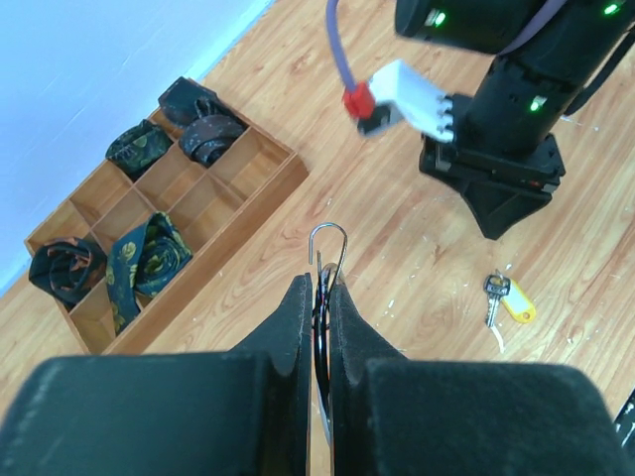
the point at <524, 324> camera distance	37.0 centimeters
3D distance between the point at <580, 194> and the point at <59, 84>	67.5 centimeters
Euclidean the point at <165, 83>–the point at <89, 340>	42.4 centimeters
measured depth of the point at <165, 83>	64.4 centimeters
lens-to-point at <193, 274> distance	46.6 centimeters
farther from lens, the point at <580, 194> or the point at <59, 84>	the point at <59, 84>
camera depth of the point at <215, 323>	46.9 centimeters
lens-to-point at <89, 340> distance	46.9 centimeters
